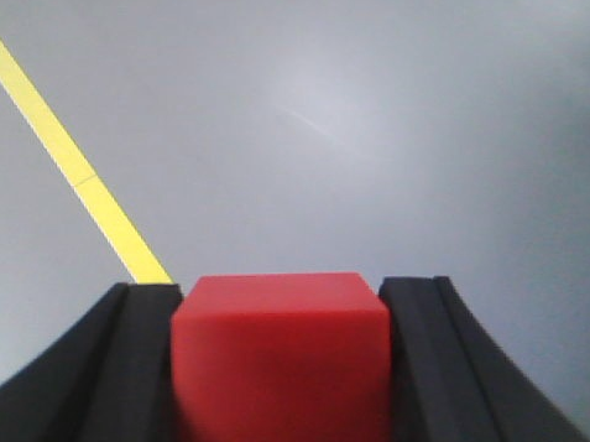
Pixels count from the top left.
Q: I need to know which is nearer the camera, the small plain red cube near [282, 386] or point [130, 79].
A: It looks like the small plain red cube near [282, 386] is nearer.
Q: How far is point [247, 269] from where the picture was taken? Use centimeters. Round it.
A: Somewhere near 117 cm.
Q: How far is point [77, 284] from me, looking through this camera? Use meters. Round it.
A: It's roughly 1.12 m from the lens.
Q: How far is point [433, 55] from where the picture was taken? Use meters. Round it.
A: I'd say 1.47 m.
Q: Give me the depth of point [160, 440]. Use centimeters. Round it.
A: Roughly 9 cm from the viewpoint.
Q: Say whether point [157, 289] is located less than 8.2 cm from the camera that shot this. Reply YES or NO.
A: NO
